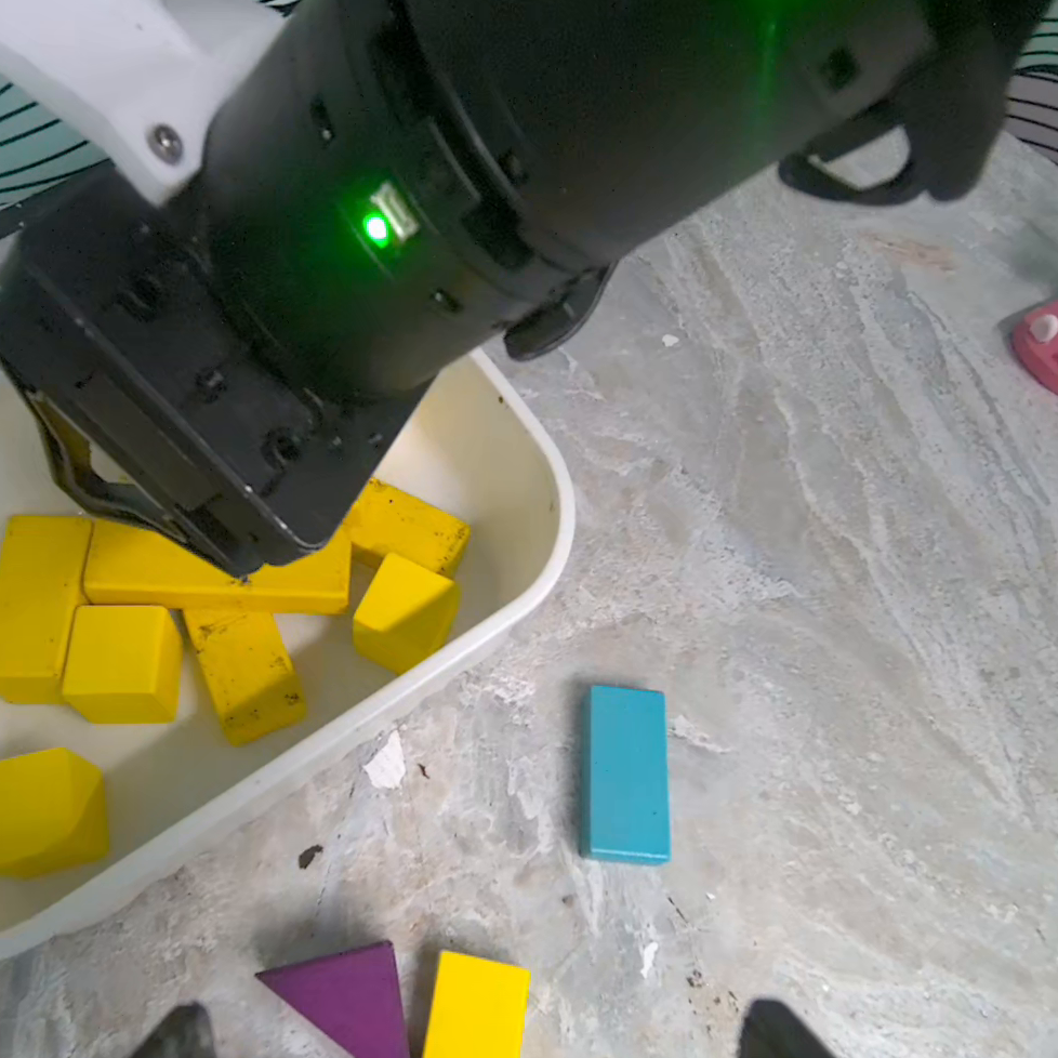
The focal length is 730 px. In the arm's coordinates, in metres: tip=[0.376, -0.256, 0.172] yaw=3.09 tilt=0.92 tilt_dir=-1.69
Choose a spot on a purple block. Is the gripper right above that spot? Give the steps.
Purple block: pixel (342, 990)
Where the gripper would land: (436, 1006)
Offset right in the picture: about -0.029 m
Offset up in the picture: about 0.003 m
Picture right, in the arm's axes = (cos(yaw), sin(yaw)) = (cos(3.09), sin(3.09)) = (-0.999, 0.052)
Picture up, in the arm's axes = (-sin(yaw), cos(yaw)) = (-0.052, -0.999)
Move = offset right * picture right + offset up * picture up = -0.029 * (-0.999, 0.052) + 0.003 * (-0.052, -0.999) = (0.029, -0.005) m
Target = tip + move = (0.376, -0.256) + (0.029, -0.005) = (0.405, -0.261) m
Distance to move = sqrt(0.029^2 + (-0.005)^2) = 0.029 m
Lined up (within 0.02 m)? 0.029 >= 0.02, so no
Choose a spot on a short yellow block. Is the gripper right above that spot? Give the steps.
Short yellow block: pixel (407, 611)
Where the gripper would land: (436, 1006)
Offset right in the picture: about -0.014 m
Offset up in the picture: about 0.118 m
Picture right, in the arm's axes = (cos(yaw), sin(yaw)) = (cos(3.09), sin(3.09)) = (-0.999, 0.052)
Picture up, in the arm's axes = (-sin(yaw), cos(yaw)) = (-0.052, -0.999)
Move = offset right * picture right + offset up * picture up = -0.014 * (-0.999, 0.052) + 0.118 * (-0.052, -0.999) = (0.008, -0.119) m
Target = tip + move = (0.376, -0.256) + (0.008, -0.119) = (0.384, -0.375) m
Distance to move = sqrt(0.008^2 + (-0.119)^2) = 0.119 m
Lined up (within 0.02 m)? 0.119 >= 0.02, so no
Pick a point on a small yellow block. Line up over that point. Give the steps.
Small yellow block: pixel (31, 801)
Where the gripper would land: (436, 1006)
Offset right in the picture: about -0.127 m
Offset up in the picture: about 0.054 m
Picture right, in the arm's axes = (cos(yaw), sin(yaw)) = (cos(3.09), sin(3.09)) = (-0.999, 0.052)
Picture up, in the arm's axes = (-sin(yaw), cos(yaw)) = (-0.052, -0.999)
Move = offset right * picture right + offset up * picture up = -0.127 * (-0.999, 0.052) + 0.054 * (-0.052, -0.999) = (0.124, -0.061) m
Target = tip + move = (0.376, -0.256) + (0.124, -0.061) = (0.500, -0.317) m
Distance to move = sqrt(0.124^2 + (-0.061)^2) = 0.138 m
Lined up before moving (within 0.02 m)? 0.138 >= 0.02, so no
